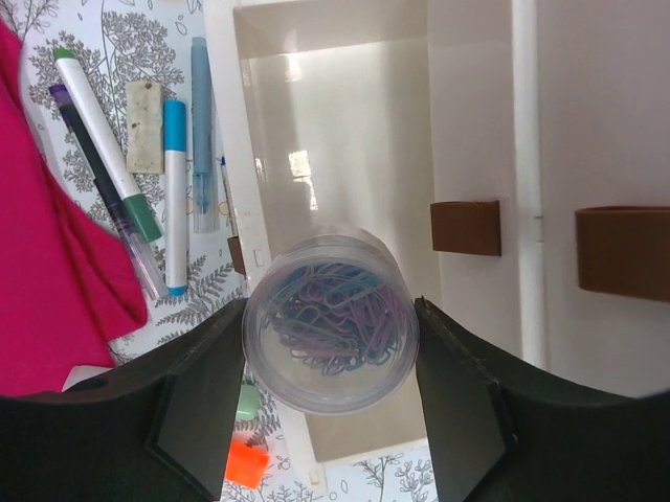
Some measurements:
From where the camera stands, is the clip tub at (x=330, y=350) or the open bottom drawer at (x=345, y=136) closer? clip tub
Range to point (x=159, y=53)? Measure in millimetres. 252
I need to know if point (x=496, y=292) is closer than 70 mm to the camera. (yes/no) no
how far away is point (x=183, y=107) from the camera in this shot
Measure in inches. 10.0
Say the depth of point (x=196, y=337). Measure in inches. 4.1
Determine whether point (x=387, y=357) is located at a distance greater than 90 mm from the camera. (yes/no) yes
